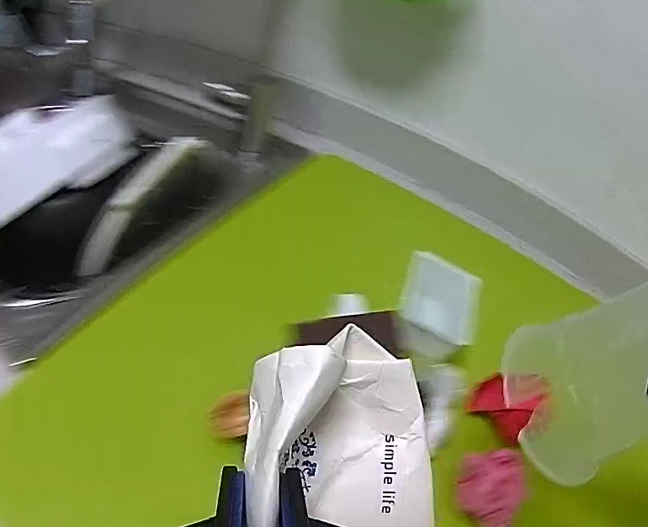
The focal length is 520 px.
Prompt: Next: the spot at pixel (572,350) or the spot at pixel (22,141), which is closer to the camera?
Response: spot at pixel (572,350)

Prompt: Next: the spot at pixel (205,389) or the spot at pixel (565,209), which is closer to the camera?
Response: spot at pixel (205,389)

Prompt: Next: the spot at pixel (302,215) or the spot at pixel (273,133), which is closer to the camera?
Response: spot at pixel (302,215)

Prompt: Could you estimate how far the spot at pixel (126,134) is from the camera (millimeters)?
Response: 458

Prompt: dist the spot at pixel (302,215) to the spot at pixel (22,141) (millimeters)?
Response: 267

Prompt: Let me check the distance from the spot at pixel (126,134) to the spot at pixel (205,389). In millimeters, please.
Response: 274

